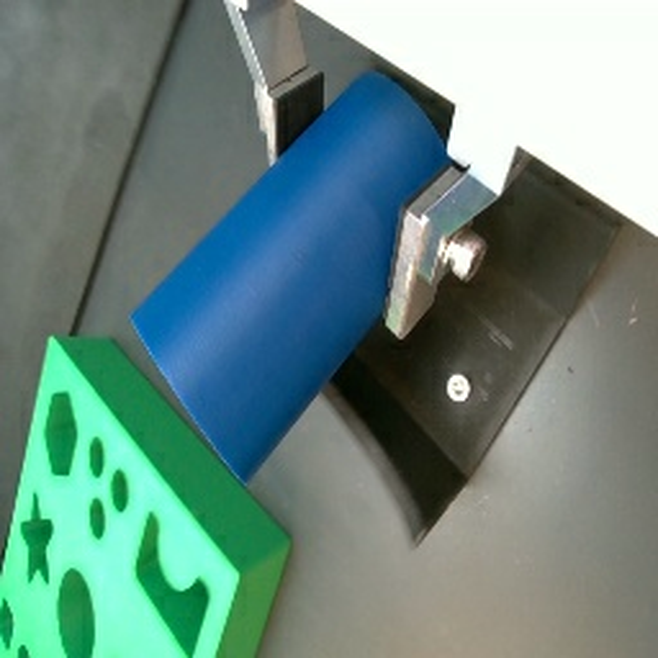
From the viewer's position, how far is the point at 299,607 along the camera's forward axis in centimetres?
24.8

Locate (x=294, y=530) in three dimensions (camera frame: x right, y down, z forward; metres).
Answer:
(-0.017, 0.093, 0.252)

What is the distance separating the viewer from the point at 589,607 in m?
0.17

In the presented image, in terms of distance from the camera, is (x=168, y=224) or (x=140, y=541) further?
(x=168, y=224)

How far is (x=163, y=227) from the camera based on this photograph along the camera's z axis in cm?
32.8

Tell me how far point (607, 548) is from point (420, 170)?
5.68 inches

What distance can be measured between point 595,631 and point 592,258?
0.12m

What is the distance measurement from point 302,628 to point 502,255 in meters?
0.20

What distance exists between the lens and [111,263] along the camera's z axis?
0.36 m

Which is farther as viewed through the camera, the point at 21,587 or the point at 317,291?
the point at 21,587

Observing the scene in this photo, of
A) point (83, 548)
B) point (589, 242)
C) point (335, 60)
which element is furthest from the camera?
point (83, 548)

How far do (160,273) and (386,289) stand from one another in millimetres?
246

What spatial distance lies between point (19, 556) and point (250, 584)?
24.4 centimetres

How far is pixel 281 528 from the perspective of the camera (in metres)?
0.26

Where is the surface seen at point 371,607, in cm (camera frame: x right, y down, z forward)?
(2.8, 11.5, 22.3)

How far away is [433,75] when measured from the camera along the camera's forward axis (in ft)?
0.26

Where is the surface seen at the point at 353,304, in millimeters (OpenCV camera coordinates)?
(10, -7, 130)

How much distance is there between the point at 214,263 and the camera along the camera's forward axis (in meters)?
0.12

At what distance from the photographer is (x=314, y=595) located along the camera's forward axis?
242mm

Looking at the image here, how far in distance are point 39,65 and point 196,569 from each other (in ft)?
1.02

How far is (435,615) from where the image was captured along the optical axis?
205mm

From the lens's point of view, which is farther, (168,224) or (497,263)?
(168,224)

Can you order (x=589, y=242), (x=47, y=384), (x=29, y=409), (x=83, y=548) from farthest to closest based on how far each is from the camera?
(x=29, y=409) → (x=47, y=384) → (x=83, y=548) → (x=589, y=242)
